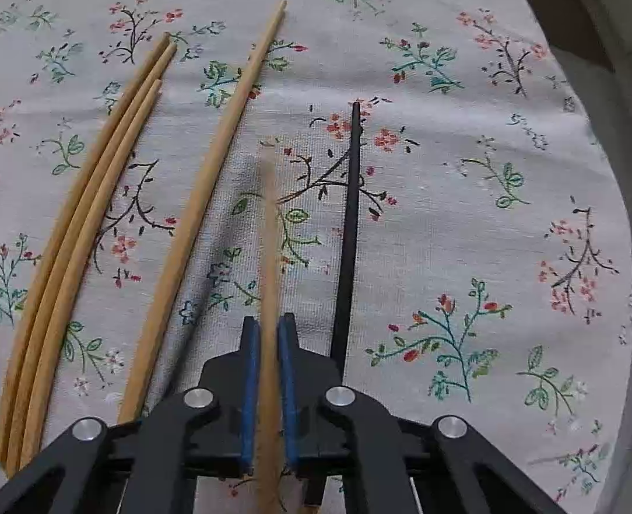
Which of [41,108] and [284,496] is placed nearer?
[284,496]

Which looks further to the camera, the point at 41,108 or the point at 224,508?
the point at 41,108

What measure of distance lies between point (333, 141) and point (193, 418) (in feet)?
0.368

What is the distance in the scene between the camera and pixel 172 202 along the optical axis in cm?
13.4

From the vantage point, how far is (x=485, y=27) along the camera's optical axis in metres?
0.152

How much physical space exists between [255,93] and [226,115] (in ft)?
0.059

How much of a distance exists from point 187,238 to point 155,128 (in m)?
0.055

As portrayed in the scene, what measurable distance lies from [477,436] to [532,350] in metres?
0.078

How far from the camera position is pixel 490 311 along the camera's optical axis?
0.419ft

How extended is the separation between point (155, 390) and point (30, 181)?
0.392ft

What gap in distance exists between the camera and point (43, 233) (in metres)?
0.130

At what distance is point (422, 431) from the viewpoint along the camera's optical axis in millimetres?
76

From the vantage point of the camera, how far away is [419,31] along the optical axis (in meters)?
0.150

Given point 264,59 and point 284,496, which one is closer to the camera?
point 284,496

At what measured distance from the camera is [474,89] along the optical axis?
145mm

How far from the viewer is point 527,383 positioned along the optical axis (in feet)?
0.403

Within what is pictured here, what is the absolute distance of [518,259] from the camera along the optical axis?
0.131 m

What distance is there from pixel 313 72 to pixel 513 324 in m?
0.135

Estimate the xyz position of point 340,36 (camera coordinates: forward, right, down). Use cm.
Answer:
(14.8, 1.5, -10.4)

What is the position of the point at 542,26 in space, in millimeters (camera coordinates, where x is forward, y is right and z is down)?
(154, 146, -136)

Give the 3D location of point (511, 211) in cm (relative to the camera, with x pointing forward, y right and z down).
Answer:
(13.5, 8.3, -1.8)
